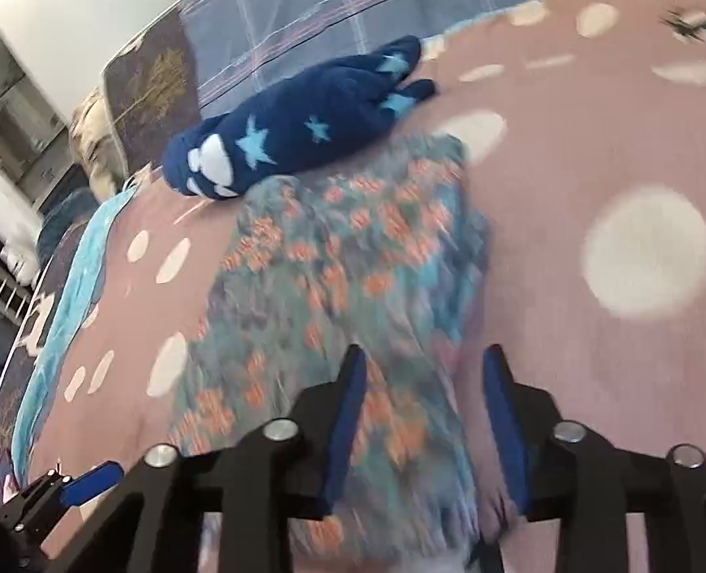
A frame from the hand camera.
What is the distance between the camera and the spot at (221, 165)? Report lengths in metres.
0.450

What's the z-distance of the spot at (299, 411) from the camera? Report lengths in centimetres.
9.2

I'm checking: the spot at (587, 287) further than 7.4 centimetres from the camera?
Yes

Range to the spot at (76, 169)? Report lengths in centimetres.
137.4

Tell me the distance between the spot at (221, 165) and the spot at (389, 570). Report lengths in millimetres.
436

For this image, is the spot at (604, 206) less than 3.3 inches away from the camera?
No

